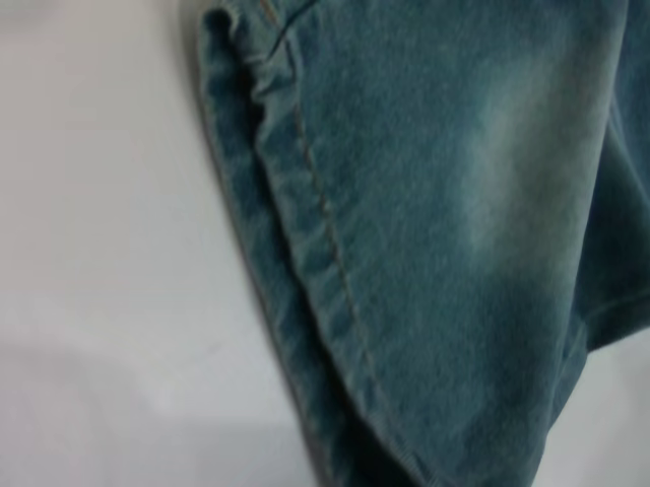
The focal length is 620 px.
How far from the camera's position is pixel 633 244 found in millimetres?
282

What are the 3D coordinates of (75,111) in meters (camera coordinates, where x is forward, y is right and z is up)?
(0.117, -0.045, 0.025)

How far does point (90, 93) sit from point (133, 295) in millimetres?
40

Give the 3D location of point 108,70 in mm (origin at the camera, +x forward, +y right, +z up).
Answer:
(122, -41, 34)

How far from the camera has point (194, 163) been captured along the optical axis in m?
0.14

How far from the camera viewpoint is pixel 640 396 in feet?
1.18

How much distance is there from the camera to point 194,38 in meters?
0.14

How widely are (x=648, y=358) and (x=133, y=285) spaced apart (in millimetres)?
339

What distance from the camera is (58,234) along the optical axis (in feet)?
0.38

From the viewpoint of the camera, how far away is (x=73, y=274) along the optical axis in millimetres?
117

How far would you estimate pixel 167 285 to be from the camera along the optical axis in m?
0.13

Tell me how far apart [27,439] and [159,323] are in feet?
0.10

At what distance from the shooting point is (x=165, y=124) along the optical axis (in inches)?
5.14

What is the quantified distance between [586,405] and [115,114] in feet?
0.88

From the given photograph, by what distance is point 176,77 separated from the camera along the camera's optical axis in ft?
0.43

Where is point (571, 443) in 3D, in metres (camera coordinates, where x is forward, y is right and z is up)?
(0.293, 0.118, -0.093)

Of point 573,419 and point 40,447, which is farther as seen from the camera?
point 573,419

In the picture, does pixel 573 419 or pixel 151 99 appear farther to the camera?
pixel 573 419

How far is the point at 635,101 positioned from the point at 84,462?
31.2 cm

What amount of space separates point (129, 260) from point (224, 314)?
0.03 metres
